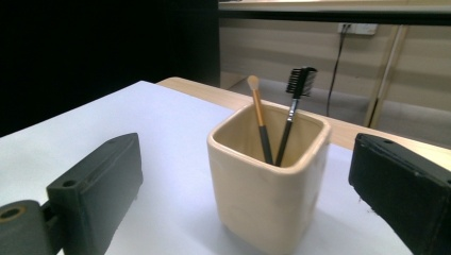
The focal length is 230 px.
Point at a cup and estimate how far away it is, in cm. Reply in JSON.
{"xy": [269, 180], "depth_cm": 15.5}
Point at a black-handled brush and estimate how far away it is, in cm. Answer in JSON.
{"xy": [294, 106], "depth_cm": 20.6}
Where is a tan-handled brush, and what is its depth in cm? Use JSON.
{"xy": [257, 114], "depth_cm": 22.0}
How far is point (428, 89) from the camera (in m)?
1.12
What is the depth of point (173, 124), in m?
0.42
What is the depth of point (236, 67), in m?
1.74
